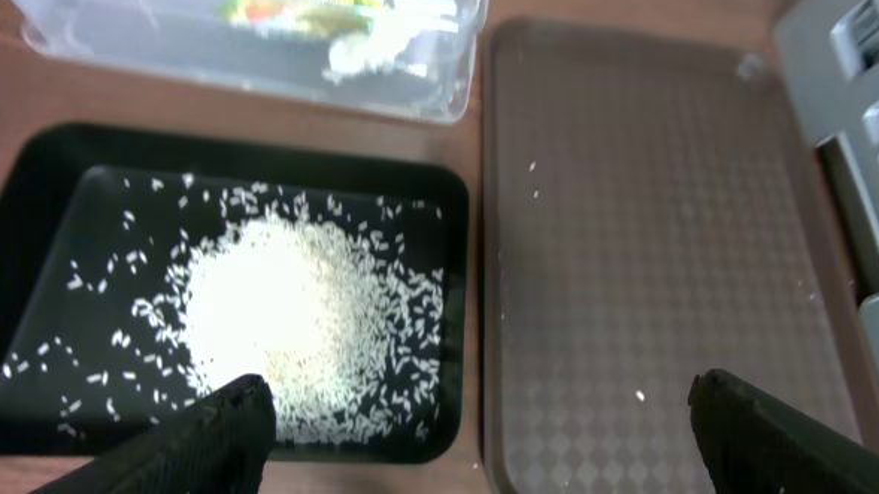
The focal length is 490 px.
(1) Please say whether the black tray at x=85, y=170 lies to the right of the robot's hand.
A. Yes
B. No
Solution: B.
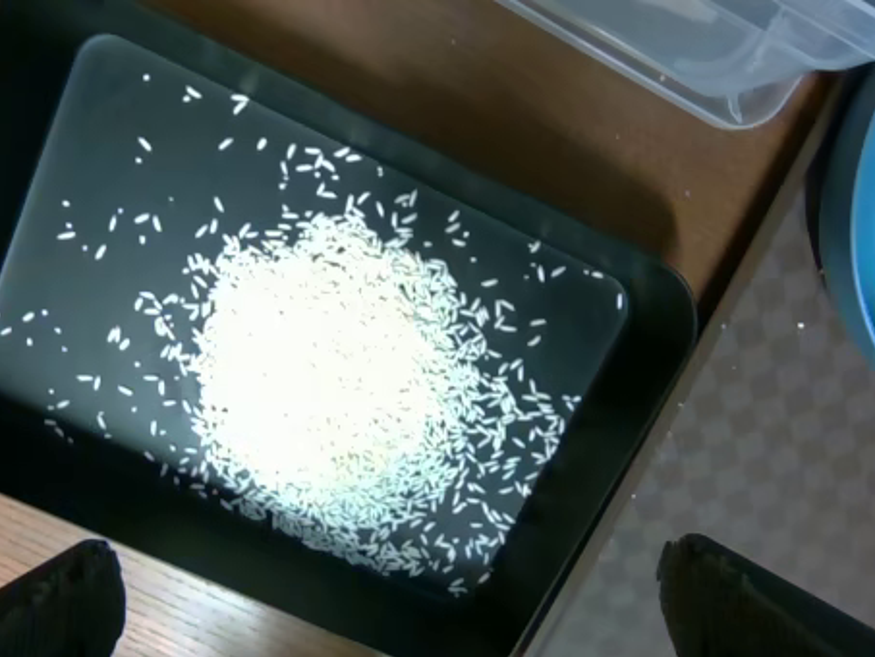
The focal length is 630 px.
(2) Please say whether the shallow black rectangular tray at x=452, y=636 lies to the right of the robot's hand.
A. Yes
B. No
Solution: A.
